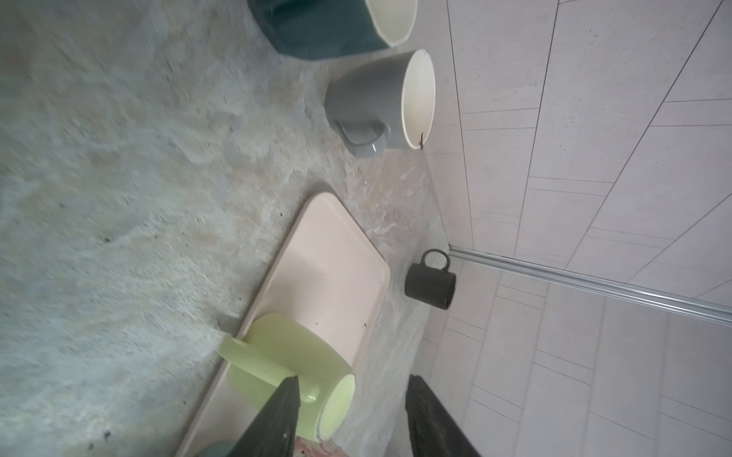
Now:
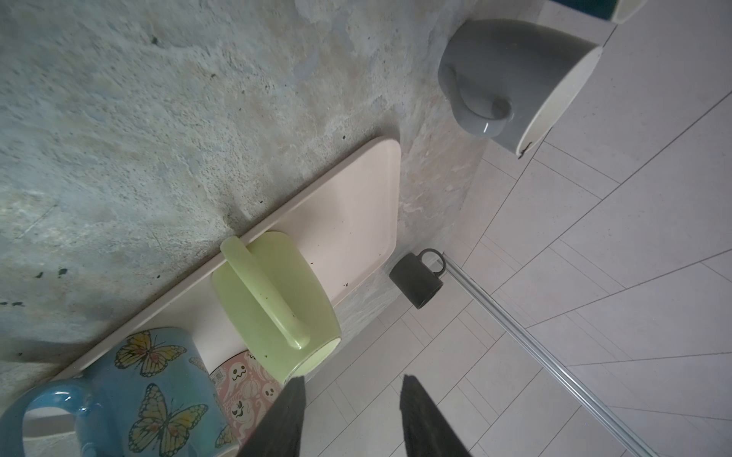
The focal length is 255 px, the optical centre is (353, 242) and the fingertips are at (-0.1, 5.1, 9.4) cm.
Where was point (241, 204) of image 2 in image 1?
[224, 309]
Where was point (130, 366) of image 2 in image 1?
out of view
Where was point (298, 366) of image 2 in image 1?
[320, 416]
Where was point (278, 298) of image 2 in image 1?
[278, 367]
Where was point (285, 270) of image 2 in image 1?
[281, 342]
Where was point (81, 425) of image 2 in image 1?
out of view
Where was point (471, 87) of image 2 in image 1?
[355, 125]
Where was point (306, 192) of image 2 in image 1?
[272, 271]
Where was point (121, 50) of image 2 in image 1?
[88, 259]
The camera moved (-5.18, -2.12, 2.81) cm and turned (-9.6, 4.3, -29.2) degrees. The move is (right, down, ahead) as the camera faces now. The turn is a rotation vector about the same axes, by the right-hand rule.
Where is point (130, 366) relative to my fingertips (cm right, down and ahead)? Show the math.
Same point in image 1: out of view, so can't triangulate
Depth ≈ 19.1 cm
Right of the camera ≈ -16.7 cm
Down from the camera ≈ 8.6 cm
From the fingertips = (right, down, depth) - fingertips = (-16.7, 8.6, 19.1) - (-0.1, 5.1, 9.4) = (-16.6, 3.5, 9.7) cm
Between the fingers? no
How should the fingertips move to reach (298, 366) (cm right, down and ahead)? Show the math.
Same point in image 1: (320, 416)
Lens distortion: small, but non-square pixels can throw off triangulation
Depth ≈ 18.6 cm
Right of the camera ≈ -4.0 cm
Down from the camera ≈ 8.4 cm
From the fingertips = (right, down, depth) - fingertips = (-4.0, 8.4, 18.6) - (-0.1, 5.1, 9.4) = (-3.9, 3.3, 9.2) cm
Between the fingers? no
